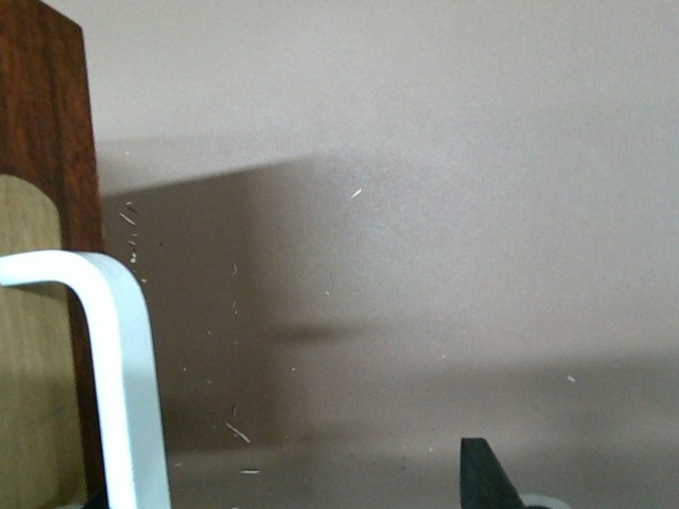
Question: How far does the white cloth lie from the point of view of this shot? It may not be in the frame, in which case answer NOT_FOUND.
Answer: NOT_FOUND

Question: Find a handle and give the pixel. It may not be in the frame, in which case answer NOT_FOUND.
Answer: [128, 392]

